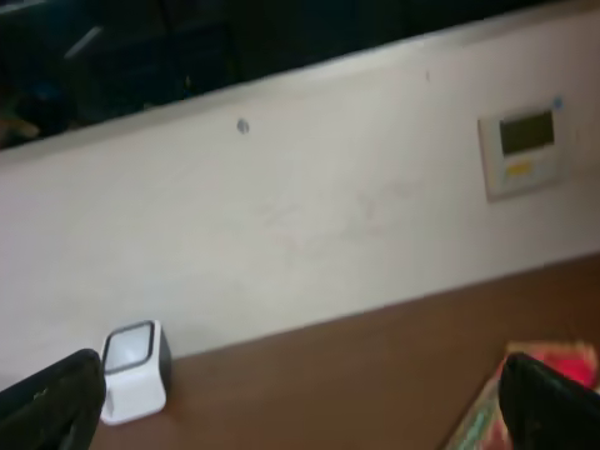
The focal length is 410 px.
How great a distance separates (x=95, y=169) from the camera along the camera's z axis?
0.60m

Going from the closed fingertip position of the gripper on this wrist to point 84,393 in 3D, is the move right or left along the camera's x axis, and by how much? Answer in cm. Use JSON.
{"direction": "left", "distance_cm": 4.7}

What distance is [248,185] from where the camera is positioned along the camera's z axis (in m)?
0.61

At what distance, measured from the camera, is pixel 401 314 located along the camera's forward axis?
632 mm

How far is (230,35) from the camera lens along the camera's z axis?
57.6 cm

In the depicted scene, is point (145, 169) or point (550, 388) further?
point (145, 169)

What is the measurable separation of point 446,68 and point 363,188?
0.689 ft

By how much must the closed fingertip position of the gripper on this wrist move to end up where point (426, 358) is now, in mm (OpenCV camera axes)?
(160, 134, 416)

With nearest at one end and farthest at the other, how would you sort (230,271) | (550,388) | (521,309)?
1. (550,388)
2. (521,309)
3. (230,271)

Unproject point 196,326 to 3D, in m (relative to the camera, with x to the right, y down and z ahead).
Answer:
(-0.169, 0.167, 0.666)

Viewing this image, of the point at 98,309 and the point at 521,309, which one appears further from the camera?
the point at 98,309

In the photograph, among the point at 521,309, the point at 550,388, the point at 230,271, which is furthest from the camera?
the point at 230,271

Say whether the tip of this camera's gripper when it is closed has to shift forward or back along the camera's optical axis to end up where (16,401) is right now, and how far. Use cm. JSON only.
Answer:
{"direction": "back", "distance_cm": 2.7}

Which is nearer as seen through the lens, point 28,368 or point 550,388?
point 550,388

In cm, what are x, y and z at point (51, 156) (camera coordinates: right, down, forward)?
(-36.7, -10.1, 59.5)

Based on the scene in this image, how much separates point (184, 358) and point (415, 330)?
373 millimetres

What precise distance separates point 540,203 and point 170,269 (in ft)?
1.95

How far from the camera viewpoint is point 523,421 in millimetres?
85

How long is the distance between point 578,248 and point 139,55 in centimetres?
74.6

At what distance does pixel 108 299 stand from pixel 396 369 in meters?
0.46

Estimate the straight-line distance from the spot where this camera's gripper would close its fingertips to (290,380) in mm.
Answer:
476

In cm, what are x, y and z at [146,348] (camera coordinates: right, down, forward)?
(-21.7, 17.4, 57.3)

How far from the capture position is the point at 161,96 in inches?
23.28

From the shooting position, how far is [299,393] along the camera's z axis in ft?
1.67

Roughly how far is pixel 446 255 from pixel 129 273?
1.668 ft

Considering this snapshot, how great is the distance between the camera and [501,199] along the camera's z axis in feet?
2.08

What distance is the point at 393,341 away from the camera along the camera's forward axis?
56.6cm
